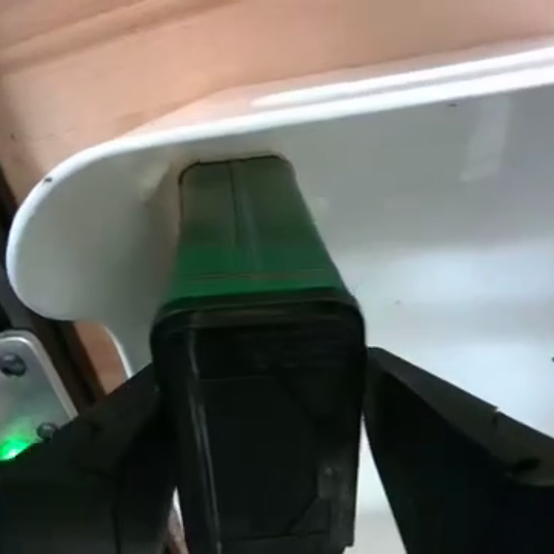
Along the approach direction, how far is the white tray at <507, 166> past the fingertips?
43 mm
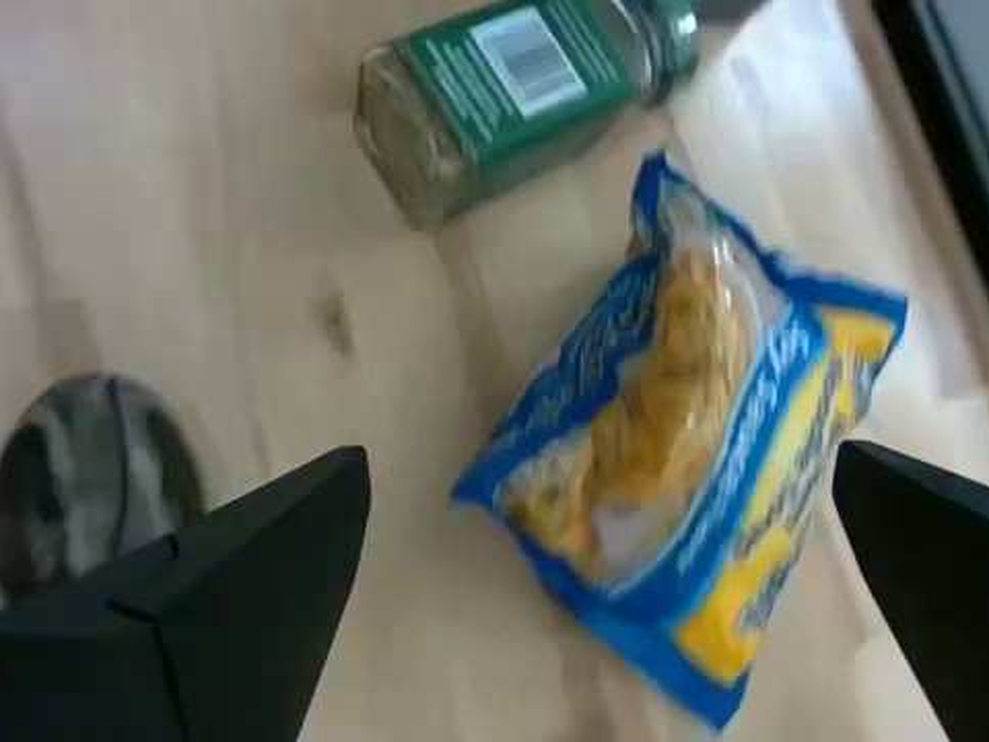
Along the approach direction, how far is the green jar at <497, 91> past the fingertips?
103 mm
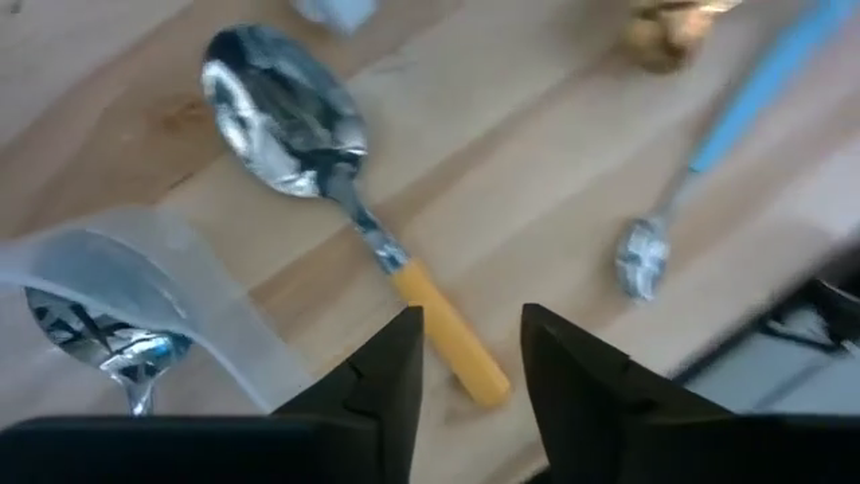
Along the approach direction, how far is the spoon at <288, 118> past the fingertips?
46 mm
